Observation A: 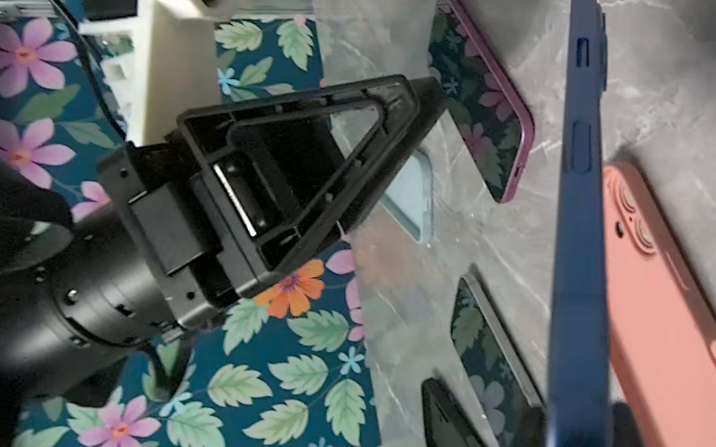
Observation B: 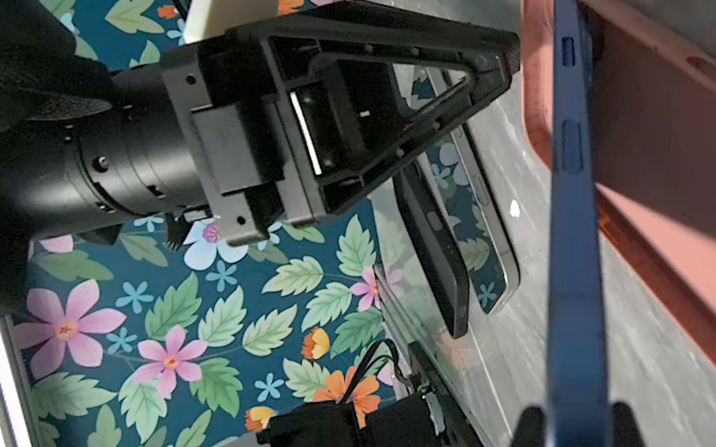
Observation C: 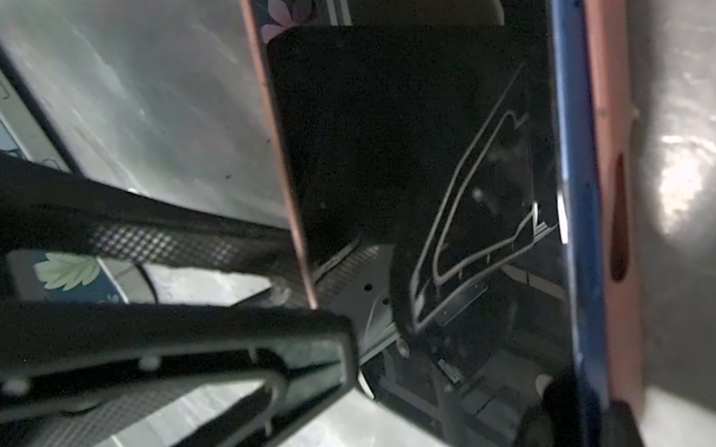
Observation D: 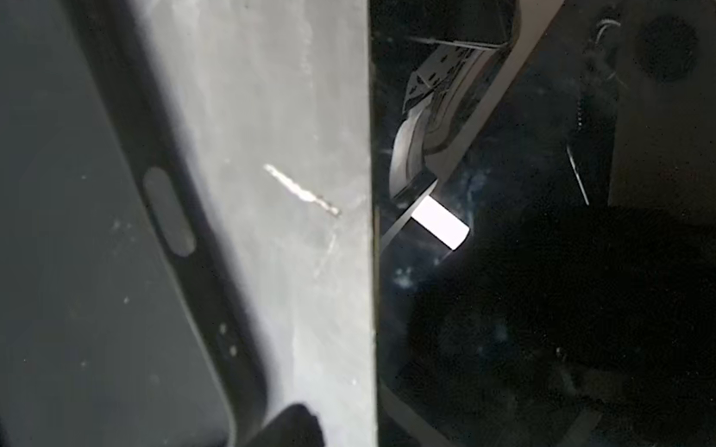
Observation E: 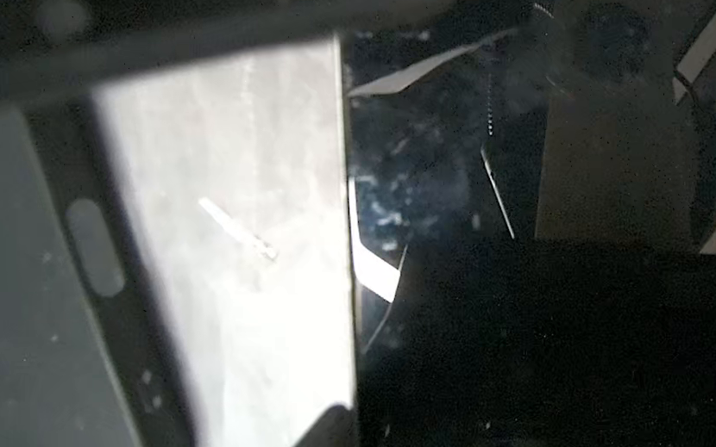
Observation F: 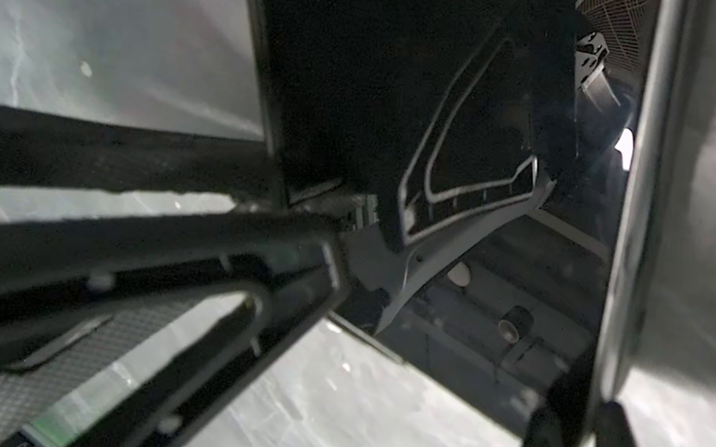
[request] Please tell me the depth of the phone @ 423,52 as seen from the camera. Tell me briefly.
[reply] Close to 4 in.
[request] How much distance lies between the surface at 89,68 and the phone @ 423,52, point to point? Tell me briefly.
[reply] Approximately 4 in.
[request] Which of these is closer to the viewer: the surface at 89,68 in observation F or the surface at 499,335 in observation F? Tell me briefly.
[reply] The surface at 499,335 in observation F sits closer.
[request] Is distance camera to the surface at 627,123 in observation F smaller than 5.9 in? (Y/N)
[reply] Y
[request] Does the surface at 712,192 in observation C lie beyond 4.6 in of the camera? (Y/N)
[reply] N
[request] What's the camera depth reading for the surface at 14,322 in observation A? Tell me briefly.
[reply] Maybe 11 in.
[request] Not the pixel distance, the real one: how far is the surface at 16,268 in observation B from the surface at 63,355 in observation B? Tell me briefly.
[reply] They're about 25 in apart.
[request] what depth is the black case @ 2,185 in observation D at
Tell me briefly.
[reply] About 7 in.
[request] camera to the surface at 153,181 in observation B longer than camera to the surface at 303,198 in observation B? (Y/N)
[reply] Y
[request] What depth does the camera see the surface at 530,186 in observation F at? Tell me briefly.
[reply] 4 in.
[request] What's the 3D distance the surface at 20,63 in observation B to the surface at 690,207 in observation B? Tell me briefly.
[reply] Roughly 8 in.
